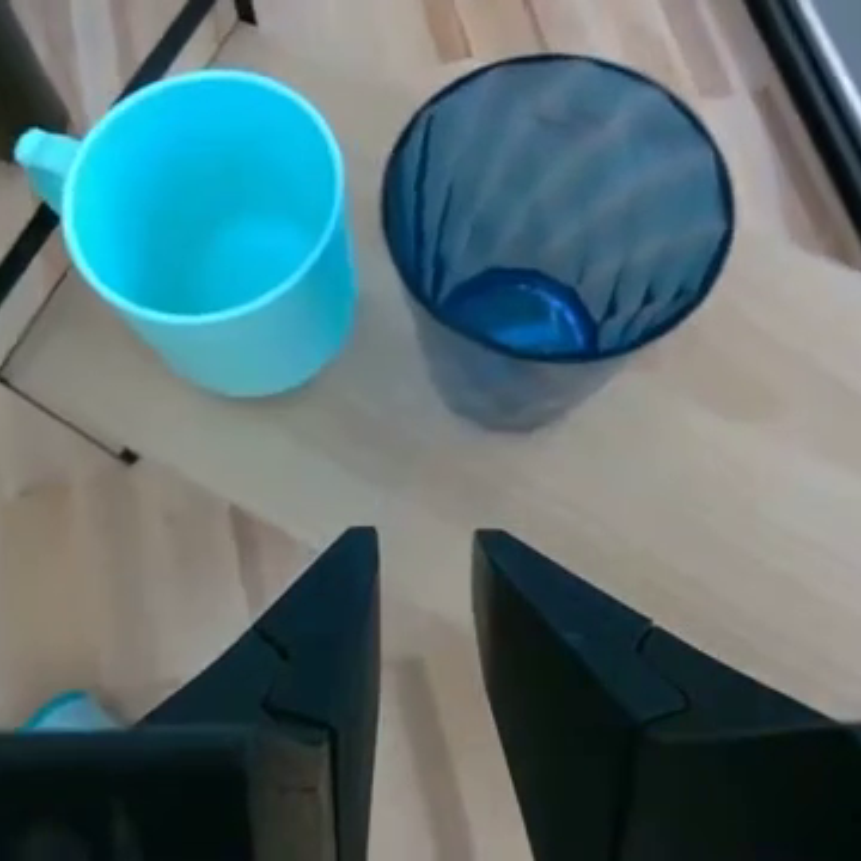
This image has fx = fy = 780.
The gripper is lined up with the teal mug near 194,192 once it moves 7.5 cm left and 3.7 cm up.
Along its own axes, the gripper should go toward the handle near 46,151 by 11.7 cm left and 5.2 cm up.
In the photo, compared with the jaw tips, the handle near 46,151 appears higher.
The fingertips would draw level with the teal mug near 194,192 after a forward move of 20.0 cm.
